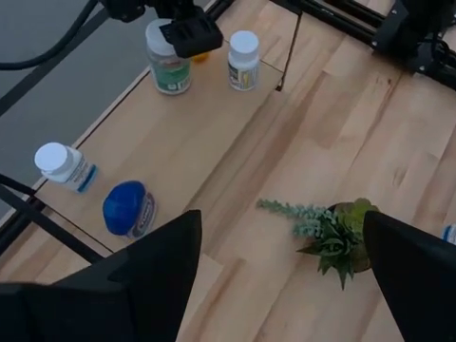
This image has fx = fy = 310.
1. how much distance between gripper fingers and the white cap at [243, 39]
Roughly 16.3 inches
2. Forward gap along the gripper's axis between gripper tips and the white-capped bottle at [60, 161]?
Roughly 10.6 inches
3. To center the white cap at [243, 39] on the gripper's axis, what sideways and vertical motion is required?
Left by 1.4 inches / up by 3.5 inches
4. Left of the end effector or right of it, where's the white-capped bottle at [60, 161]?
Left
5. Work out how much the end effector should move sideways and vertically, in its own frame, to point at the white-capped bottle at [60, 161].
Left by 10.3 inches / down by 2.4 inches
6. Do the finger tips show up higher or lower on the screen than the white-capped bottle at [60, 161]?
Lower
